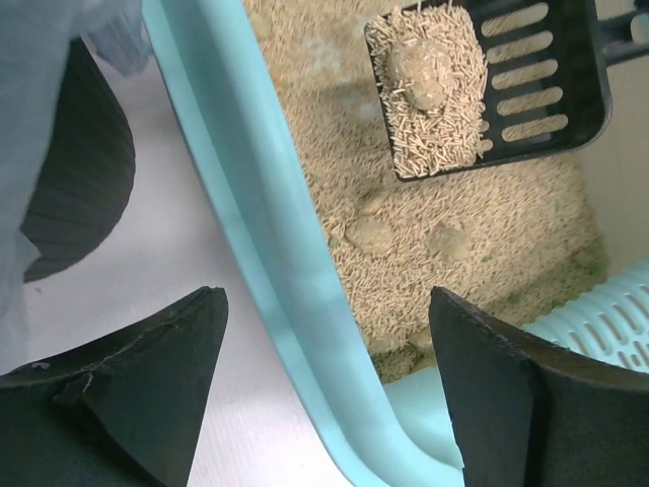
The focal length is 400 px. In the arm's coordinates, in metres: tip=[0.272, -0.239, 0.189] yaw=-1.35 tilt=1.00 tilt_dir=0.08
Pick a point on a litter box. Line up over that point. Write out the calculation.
Litter box: at (386, 435)
Going straight down, the gripper lands at: (306, 294)
Error right in the image ≈ 0.045 m
Error up in the image ≈ -0.074 m
Image right, in the arm's axes = (cos(yaw), sin(yaw)) = (cos(-1.35), sin(-1.35)) = (0.219, -0.976)
Image up, in the arm's axes = (-sin(yaw), cos(yaw)) = (0.976, 0.219)
Move = error right * image right + error up * image up = 0.045 * (0.219, -0.976) + (-0.074) * (0.976, 0.219) = (-0.062, -0.060) m
New position = tip + move = (0.272, -0.239) + (-0.062, -0.060) = (0.210, -0.299) m
Length of the move = sqrt((-0.062)^2 + (-0.060)^2) = 0.086 m
Already lined up (within 0.02 m)? 0.086 >= 0.02, so no
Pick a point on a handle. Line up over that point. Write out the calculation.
Handle: at (621, 48)
Going straight down, the gripper lands at: (306, 294)
Error right in the image ≈ 0.152 m
Error up in the image ≈ 0.124 m
Image right, in the arm's axes = (cos(yaw), sin(yaw)) = (cos(-1.35), sin(-1.35)) = (0.219, -0.976)
Image up, in the arm's axes = (-sin(yaw), cos(yaw)) = (0.976, 0.219)
Move = error right * image right + error up * image up = 0.152 * (0.219, -0.976) + 0.124 * (0.976, 0.219) = (0.154, -0.121) m
New position = tip + move = (0.272, -0.239) + (0.154, -0.121) = (0.426, -0.360) m
Length of the move = sqrt(0.154^2 + (-0.121)^2) = 0.196 m
Already lined up (within 0.02 m)? 0.196 >= 0.02, so no
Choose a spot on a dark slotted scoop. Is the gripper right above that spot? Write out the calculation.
Dark slotted scoop: at (586, 45)
Going straight down, the gripper lands at: (306, 294)
Error right in the image ≈ 0.137 m
Error up in the image ≈ 0.127 m
Image right, in the arm's axes = (cos(yaw), sin(yaw)) = (cos(-1.35), sin(-1.35)) = (0.219, -0.976)
Image up, in the arm's axes = (-sin(yaw), cos(yaw)) = (0.976, 0.219)
Move = error right * image right + error up * image up = 0.137 * (0.219, -0.976) + 0.127 * (0.976, 0.219) = (0.154, -0.106) m
New position = tip + move = (0.272, -0.239) + (0.154, -0.106) = (0.426, -0.345) m
Length of the move = sqrt(0.154^2 + (-0.106)^2) = 0.187 m
Lined up (within 0.02 m)? 0.187 >= 0.02, so no
